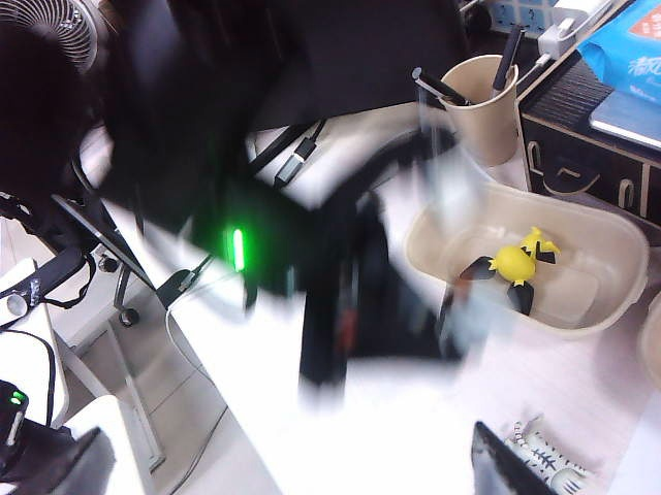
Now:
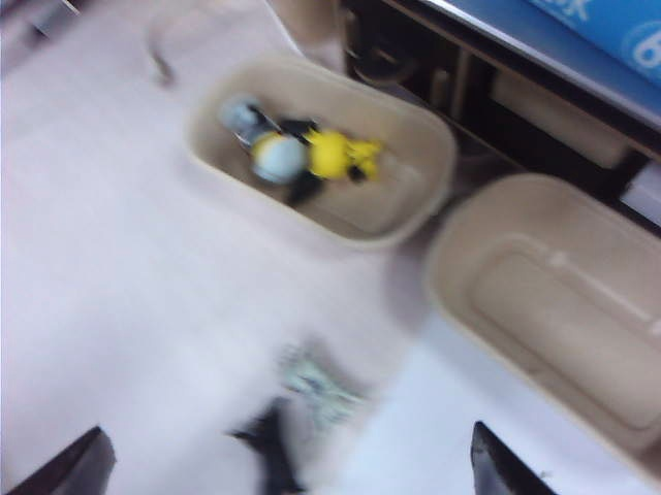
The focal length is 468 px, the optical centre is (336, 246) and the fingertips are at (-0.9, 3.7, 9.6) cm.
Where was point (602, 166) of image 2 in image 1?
out of view
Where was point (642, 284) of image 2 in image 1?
out of view
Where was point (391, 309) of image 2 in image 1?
[609, 392]
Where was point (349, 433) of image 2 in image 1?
out of view
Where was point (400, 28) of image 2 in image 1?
[581, 151]
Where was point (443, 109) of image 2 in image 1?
[630, 210]
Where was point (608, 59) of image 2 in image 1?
out of view
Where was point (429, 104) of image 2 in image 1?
[617, 207]
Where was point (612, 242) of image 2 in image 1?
out of view
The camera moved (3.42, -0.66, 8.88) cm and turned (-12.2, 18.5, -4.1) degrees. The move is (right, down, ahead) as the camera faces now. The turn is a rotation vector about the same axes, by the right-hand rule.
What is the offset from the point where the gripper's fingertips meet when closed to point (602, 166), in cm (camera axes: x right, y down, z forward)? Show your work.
In image 1: out of view, so can't triangulate
Depth ≈ 27.9 cm
Right of the camera ≈ 15.7 cm
Down from the camera ≈ -4.7 cm
From the fingertips = (right, down, depth) − fingertips = (15.7, -4.7, 27.9) − (-0.9, 3.7, 9.6) = (16.6, -8.4, 18.3) cm
Between the fingers? no
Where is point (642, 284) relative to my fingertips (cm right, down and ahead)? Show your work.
In image 1: out of view, so can't triangulate
Depth ≈ 28.1 cm
Right of the camera = (x − centre x) × depth ÷ focal length = (642 − 336) × 28.1 ÷ 468 = 18.4 cm
Down from the camera = (y − centre y) × depth ÷ focal length = (284 − 246) × 28.1 ÷ 468 = 2.3 cm
From the fingertips = (right, down, depth) − fingertips = (18.4, 2.3, 28.1) − (-0.9, 3.7, 9.6) = (19.3, -1.4, 18.5) cm
Between the fingers? no
